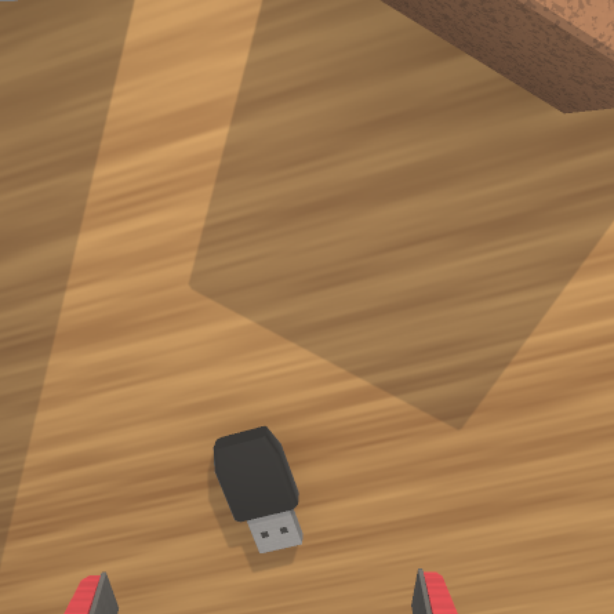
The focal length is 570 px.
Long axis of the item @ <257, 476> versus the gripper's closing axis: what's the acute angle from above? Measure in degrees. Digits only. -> 73
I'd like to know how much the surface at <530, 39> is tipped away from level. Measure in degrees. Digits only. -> 90
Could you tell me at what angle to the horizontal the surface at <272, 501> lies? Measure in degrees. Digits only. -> 0
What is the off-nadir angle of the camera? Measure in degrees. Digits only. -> 16
